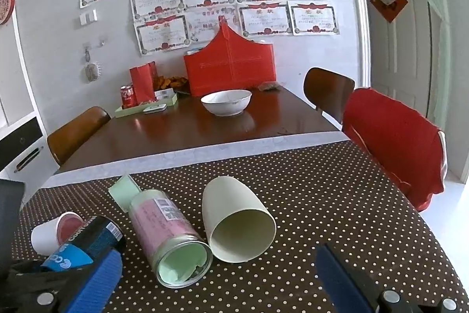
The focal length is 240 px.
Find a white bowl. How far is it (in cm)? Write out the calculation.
Position in the image: (233, 102)
Edge pixels: (204, 106), (249, 100)
Apparent size = √((249 − 204)² + (106 − 100)²) = 45 px
Real size ≈ 14.6 cm
Depth = focal length × real size ÷ apparent size = 240 × 14.6 ÷ 45 = 77.9 cm
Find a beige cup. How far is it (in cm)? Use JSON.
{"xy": [239, 226], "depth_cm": 30.2}
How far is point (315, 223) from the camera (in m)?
0.316
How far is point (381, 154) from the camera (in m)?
0.530
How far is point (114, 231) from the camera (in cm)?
27.7
